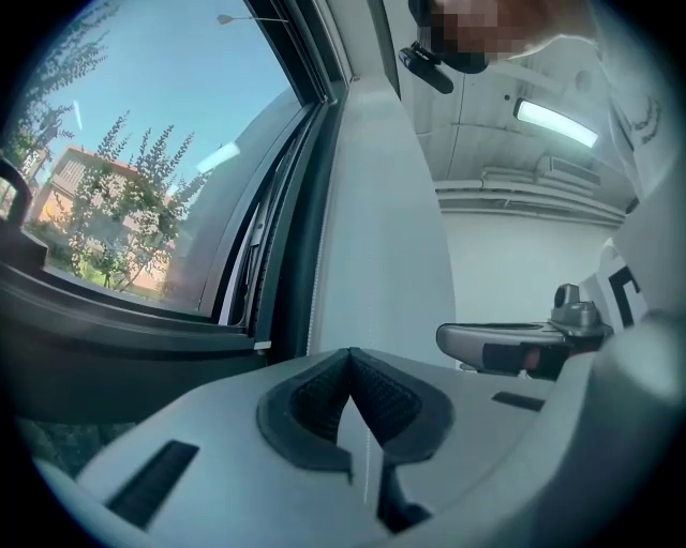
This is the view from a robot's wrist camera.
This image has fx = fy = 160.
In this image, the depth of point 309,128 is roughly 0.338 meters.
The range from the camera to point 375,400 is 0.079 meters.
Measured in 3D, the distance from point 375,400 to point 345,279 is 0.198 meters.
